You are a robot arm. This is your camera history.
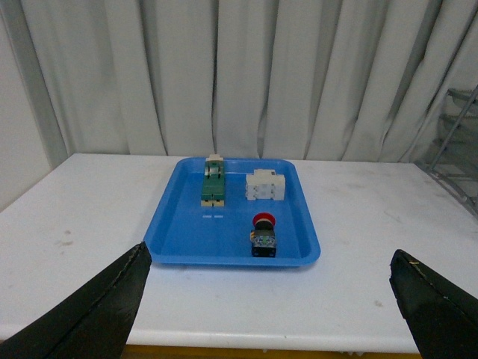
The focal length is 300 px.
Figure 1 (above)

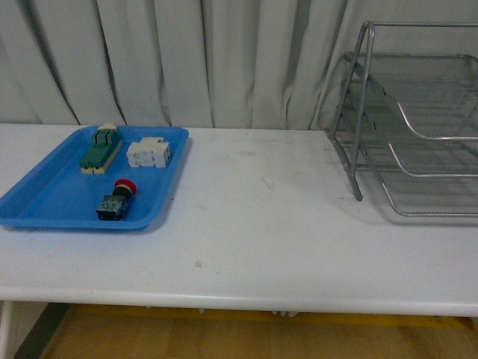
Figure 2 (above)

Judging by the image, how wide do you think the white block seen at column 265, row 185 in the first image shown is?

2.9 inches

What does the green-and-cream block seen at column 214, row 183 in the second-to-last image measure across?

Something like 1.8 inches.

